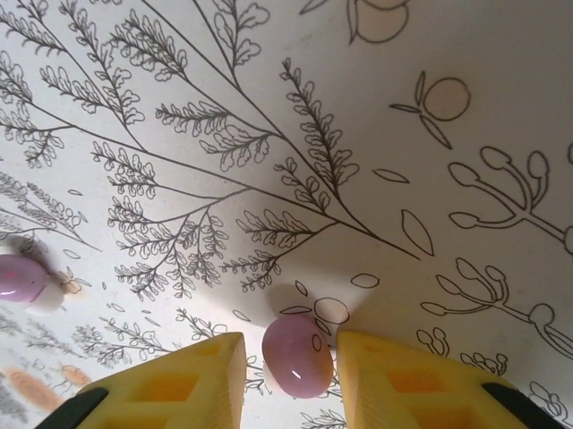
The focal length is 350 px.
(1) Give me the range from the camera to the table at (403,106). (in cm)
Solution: 5.8 centimeters.
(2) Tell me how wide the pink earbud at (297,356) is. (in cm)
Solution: 1.7 centimeters.
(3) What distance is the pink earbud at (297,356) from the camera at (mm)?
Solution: 85 millimeters.
